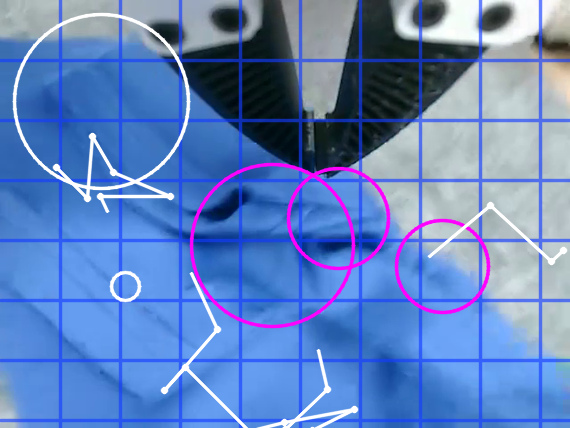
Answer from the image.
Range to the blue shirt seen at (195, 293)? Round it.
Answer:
Measured from the camera, the blue shirt seen at (195, 293) is 5 inches away.
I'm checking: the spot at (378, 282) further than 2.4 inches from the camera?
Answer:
Yes.
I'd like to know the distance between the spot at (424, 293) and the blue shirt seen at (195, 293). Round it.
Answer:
The spot at (424, 293) and the blue shirt seen at (195, 293) are 3 inches apart.
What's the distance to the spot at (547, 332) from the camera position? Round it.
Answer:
The z-distance from the camera to the spot at (547, 332) is 6 inches.
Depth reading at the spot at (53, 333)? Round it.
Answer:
From where the picture was taken, the spot at (53, 333) is about 5 inches away.
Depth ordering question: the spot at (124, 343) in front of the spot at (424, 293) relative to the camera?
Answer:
Yes.
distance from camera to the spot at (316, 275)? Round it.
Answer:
Along the camera's viewing axis, the spot at (316, 275) is 5 inches out.
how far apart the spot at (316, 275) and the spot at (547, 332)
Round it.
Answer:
Between the spot at (316, 275) and the spot at (547, 332), the distance is 3 inches.
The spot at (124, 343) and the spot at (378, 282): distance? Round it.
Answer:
The distance of the spot at (124, 343) from the spot at (378, 282) is about 3 inches.
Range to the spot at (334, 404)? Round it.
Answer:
Seen from the camera, the spot at (334, 404) lies at a depth of 5 inches.
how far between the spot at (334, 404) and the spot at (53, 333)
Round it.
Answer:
The spot at (53, 333) lies at a distance from the spot at (334, 404) of about 3 inches.
